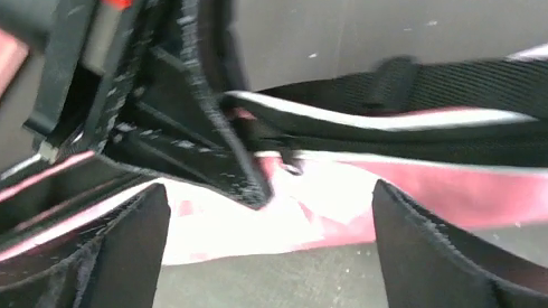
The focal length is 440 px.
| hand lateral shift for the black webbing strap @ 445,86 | 0.06 meters to the right |
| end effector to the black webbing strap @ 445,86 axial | 0.03 meters |
